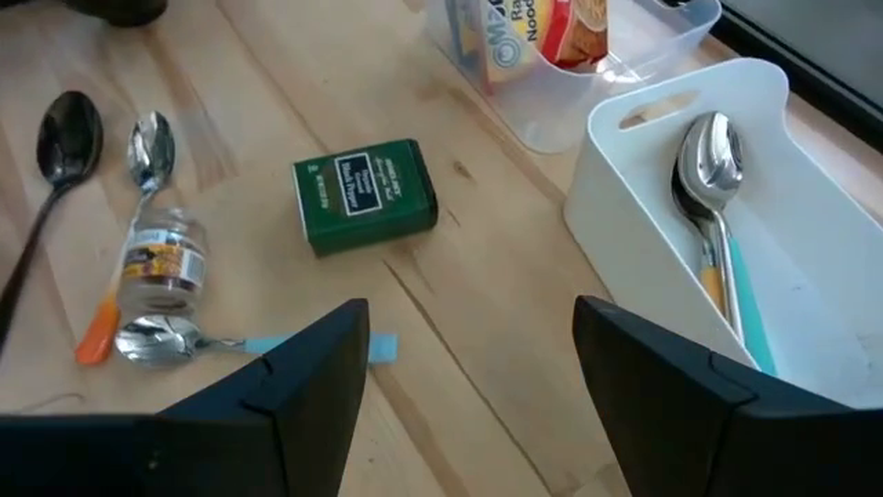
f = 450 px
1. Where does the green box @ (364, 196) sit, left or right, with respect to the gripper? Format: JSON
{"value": "left"}
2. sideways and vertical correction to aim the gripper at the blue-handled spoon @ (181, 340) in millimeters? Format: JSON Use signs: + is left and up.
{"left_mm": 154, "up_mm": -79}
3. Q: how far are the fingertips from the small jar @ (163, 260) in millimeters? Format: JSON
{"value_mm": 207}
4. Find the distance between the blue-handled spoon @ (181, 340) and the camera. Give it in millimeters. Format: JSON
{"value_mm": 247}
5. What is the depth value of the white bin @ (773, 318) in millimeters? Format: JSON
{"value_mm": 271}
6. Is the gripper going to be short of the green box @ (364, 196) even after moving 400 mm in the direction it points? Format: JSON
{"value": false}
